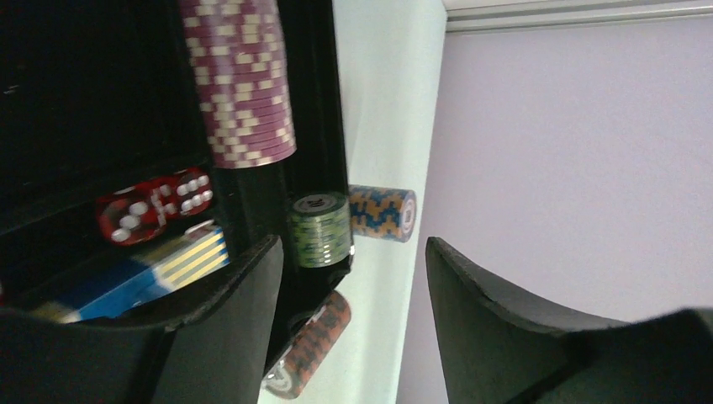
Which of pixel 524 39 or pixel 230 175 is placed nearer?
pixel 230 175

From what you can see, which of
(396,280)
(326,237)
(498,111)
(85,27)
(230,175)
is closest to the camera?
(85,27)

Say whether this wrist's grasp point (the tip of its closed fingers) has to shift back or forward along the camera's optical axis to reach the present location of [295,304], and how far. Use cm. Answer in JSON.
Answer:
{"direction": "forward", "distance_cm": 6.1}

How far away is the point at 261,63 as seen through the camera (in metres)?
0.138

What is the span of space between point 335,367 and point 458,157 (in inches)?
15.32

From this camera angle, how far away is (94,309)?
4.42 inches

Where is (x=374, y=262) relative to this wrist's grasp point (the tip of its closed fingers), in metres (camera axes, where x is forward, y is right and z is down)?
(0.254, 0.020, 0.048)

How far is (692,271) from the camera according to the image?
1.512ft

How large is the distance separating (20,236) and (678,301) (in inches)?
25.21

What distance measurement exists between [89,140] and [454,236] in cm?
54.1

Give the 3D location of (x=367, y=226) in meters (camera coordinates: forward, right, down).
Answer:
(0.265, 0.007, 0.018)

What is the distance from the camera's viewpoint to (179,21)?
0.423 ft

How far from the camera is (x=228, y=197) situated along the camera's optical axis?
164 mm

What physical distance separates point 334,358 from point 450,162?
38.1 cm

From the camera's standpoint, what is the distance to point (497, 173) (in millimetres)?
569

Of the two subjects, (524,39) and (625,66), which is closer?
(625,66)

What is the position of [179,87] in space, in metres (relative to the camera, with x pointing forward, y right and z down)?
(0.136, -0.068, -0.043)

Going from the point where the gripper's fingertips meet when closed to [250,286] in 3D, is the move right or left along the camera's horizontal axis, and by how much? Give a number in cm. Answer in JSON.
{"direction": "left", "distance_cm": 2.9}

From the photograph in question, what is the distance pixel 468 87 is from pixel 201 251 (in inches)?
21.61

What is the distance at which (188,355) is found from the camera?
0.067 m

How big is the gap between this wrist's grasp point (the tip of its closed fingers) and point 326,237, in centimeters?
6.5

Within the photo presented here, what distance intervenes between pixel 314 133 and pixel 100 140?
117mm

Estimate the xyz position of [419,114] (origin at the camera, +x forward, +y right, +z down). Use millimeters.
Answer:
(482, 81, -118)

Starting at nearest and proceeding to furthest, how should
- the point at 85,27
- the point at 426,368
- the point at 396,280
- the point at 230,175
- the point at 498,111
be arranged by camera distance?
the point at 85,27
the point at 230,175
the point at 396,280
the point at 498,111
the point at 426,368

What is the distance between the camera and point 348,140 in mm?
308

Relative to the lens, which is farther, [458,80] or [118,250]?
[458,80]

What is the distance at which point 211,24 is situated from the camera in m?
0.128
